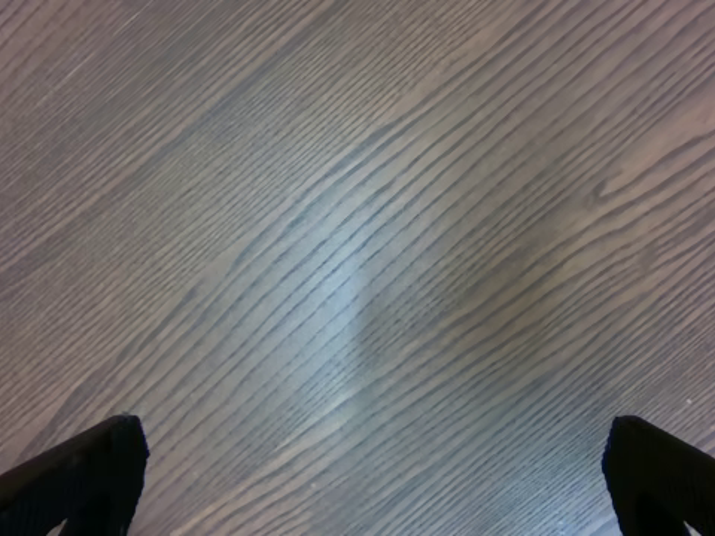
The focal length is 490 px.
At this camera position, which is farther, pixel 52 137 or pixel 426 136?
pixel 52 137

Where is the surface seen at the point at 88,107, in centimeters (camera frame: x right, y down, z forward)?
(-18.7, -11.1, 33.7)

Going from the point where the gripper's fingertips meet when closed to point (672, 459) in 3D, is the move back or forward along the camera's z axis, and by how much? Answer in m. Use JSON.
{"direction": "back", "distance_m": 0.022}

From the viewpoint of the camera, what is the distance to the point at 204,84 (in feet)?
1.079

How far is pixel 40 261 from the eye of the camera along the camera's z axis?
0.341 metres

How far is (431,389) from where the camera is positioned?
31.5cm

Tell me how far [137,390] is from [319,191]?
0.185 m

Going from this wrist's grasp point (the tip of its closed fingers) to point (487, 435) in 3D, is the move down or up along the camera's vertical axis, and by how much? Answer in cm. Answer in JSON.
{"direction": "down", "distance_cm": 7.4}

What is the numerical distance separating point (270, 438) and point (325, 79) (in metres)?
0.243

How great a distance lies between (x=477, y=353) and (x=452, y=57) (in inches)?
7.63

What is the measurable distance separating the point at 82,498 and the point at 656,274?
32.4cm

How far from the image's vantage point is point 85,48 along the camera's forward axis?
1.106 ft

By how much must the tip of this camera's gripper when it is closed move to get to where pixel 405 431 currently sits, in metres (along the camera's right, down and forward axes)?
(0.030, 0.072, 0.222)

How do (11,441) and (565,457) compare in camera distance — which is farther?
(11,441)

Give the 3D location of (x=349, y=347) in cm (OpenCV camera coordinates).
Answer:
(-0.5, 5.3, 32.0)

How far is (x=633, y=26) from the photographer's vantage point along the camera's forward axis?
30.1 cm

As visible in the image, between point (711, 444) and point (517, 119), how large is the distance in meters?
0.240

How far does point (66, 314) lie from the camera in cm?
34.0

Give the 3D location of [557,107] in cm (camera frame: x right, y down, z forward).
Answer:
(12.9, -10.3, 30.6)

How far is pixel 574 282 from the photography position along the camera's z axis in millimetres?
306

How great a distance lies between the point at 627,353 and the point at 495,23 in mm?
229

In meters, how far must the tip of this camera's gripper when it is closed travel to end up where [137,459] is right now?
0.045

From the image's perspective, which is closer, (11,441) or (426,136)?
(426,136)

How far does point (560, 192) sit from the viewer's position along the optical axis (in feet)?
1.005

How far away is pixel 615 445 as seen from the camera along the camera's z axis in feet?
0.295
